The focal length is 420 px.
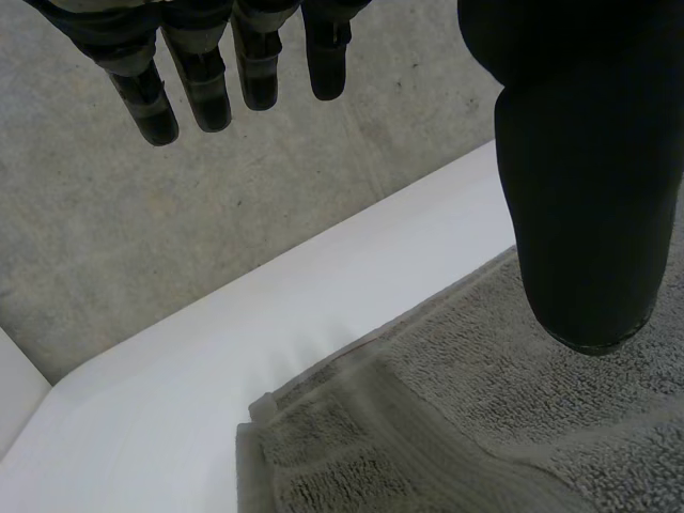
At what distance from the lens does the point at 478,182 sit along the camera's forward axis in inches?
21.83

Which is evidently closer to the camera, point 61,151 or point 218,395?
point 218,395

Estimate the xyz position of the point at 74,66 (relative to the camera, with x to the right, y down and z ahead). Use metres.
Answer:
(-0.341, -0.246, 0.528)

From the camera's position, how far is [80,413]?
44.9 cm

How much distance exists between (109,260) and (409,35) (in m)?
0.560

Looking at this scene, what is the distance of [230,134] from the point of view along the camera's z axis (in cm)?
60.1

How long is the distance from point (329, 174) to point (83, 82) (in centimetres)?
34.9

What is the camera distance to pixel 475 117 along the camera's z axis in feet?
2.343

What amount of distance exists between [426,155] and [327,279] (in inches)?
13.38

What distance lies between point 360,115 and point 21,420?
1.984 feet

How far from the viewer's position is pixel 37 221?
0.552 meters

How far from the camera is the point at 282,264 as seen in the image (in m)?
0.600

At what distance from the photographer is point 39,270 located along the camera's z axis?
1.854ft

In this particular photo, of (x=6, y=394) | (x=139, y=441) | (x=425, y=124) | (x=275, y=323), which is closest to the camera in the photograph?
(x=139, y=441)

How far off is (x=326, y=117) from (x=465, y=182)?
231mm

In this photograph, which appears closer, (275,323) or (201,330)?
(275,323)

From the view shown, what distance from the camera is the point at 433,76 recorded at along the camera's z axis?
0.676 metres

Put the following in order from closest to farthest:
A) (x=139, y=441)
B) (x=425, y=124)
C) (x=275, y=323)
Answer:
(x=139, y=441)
(x=275, y=323)
(x=425, y=124)

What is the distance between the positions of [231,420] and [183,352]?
18.9 cm

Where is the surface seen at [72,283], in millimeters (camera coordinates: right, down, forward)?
(-378, 33, 581)

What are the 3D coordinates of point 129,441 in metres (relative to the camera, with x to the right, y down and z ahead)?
(-0.179, 0.153, 0.349)

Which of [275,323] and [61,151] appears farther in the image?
[61,151]

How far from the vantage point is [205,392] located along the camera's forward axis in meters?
0.366
